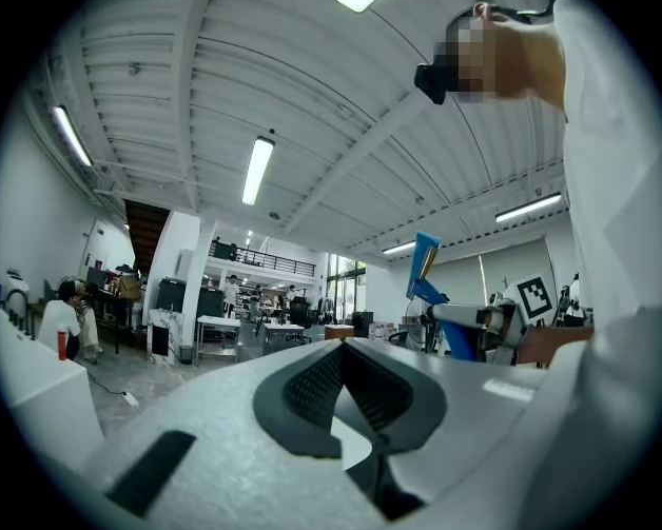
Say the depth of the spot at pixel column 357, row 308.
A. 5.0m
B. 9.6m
A

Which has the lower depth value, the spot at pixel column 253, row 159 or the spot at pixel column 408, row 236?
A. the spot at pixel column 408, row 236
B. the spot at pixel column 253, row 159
B

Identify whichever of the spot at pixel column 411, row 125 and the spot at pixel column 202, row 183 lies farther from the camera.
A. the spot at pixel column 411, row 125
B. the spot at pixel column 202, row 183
B

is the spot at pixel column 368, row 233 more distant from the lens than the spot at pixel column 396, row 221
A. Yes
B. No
A

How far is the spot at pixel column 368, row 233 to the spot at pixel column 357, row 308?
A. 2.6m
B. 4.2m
A

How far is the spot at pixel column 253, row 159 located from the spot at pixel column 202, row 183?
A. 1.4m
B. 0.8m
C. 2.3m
A

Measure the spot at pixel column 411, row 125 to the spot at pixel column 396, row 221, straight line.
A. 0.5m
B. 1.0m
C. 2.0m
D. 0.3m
C

